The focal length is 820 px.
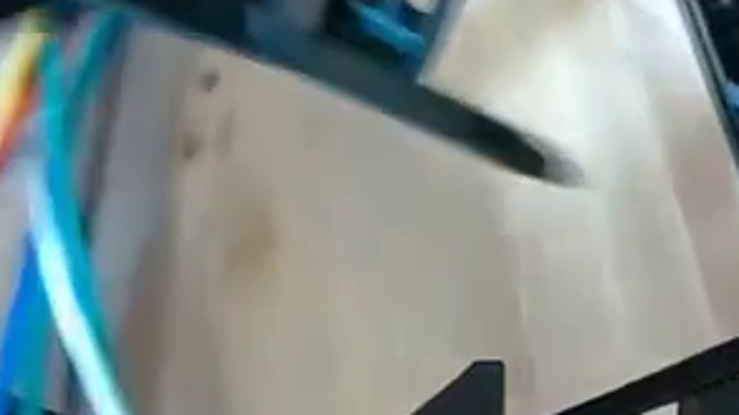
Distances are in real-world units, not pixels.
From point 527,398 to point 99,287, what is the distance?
10.0 centimetres

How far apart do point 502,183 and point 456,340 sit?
59mm

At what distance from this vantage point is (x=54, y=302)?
0.15 meters

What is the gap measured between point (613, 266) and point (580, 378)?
47 mm

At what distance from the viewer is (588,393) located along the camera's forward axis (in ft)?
0.68

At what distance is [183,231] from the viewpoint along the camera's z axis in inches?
6.68

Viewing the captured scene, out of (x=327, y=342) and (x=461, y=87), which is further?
(x=461, y=87)

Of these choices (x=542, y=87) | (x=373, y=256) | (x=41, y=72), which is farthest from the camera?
(x=542, y=87)

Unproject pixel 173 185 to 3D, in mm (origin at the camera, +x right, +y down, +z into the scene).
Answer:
(-38, -4, 174)

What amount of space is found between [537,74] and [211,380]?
0.17 m

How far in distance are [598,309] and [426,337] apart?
66 mm

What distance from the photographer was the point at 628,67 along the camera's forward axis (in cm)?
32.0

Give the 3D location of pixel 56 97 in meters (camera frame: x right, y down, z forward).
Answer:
(-0.059, -0.021, 0.171)

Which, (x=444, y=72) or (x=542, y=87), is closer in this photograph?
(x=444, y=72)

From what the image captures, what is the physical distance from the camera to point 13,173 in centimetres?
15.8

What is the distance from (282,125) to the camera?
20.0 centimetres

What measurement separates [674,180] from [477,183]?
4.15 inches

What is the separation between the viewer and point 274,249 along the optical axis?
0.18 meters

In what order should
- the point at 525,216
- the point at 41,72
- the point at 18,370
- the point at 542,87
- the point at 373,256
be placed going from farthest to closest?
the point at 542,87 → the point at 525,216 → the point at 373,256 → the point at 41,72 → the point at 18,370

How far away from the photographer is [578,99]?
284 millimetres

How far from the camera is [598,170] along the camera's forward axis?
26.7 cm

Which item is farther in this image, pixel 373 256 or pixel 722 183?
pixel 722 183

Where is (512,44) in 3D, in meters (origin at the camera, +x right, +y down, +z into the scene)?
(0.049, -0.056, 0.279)
